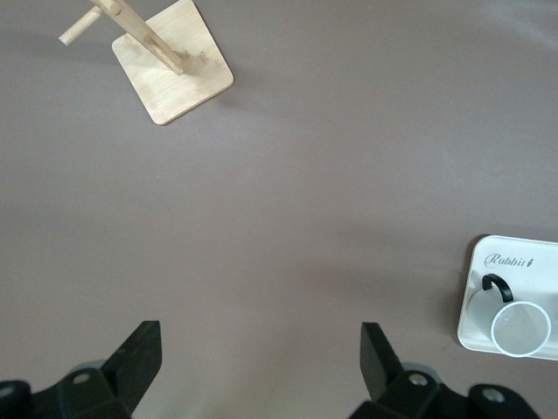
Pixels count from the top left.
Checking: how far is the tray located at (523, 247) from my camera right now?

60.8 cm.

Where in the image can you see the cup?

(519, 329)

